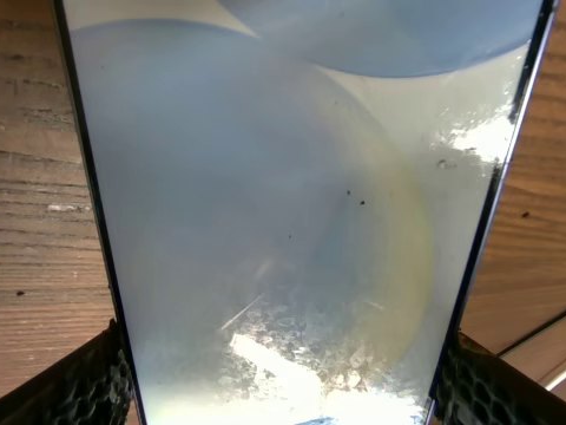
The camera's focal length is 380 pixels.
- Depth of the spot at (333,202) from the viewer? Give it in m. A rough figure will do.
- Roughly 0.07m.
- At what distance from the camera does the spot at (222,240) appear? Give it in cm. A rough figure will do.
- Depth: 8cm.
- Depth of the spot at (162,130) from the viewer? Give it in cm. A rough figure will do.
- It's 7cm away.
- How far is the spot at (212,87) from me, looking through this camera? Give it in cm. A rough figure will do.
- I'd say 7cm.
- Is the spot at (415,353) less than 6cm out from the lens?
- no
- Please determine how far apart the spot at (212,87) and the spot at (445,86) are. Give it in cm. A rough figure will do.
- Looks like 4cm.
